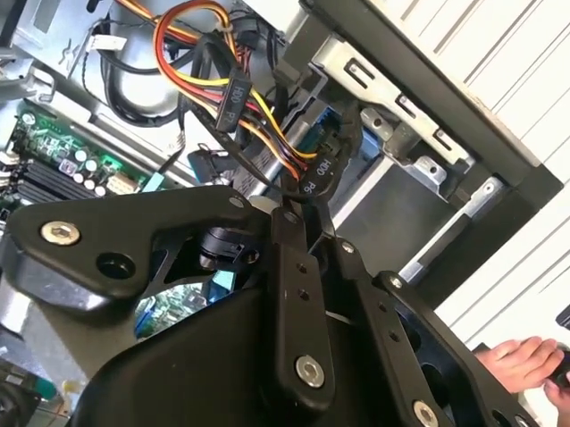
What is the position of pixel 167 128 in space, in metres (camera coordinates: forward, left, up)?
(0.289, 0.097, 0.070)

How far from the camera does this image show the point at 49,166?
27.8cm

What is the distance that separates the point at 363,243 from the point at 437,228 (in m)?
0.079

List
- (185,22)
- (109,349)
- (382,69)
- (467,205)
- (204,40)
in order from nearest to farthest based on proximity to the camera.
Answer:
(109,349) → (382,69) → (467,205) → (204,40) → (185,22)

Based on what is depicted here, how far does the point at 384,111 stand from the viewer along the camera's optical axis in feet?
0.482

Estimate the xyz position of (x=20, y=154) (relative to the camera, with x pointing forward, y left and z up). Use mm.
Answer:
(269, 204, 46)

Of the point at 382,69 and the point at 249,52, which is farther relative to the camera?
the point at 249,52

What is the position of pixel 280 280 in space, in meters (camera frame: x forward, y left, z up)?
(0.084, 0.001, -0.016)

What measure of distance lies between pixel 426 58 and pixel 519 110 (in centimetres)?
25.4

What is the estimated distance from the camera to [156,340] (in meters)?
0.064

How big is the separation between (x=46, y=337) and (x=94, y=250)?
0.017m

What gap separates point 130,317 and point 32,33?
221mm

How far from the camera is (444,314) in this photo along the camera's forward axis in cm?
41.9

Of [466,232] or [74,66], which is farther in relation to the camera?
[74,66]

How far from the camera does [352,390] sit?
0.238 ft

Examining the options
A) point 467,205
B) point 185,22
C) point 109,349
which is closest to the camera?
point 109,349

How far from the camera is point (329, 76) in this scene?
0.440 ft

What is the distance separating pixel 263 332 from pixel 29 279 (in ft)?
0.149

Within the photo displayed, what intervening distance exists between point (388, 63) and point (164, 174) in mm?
224

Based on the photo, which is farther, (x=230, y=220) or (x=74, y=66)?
(x=74, y=66)

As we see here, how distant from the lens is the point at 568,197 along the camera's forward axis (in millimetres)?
366

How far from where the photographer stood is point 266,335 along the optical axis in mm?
73

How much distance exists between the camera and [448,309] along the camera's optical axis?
417 millimetres
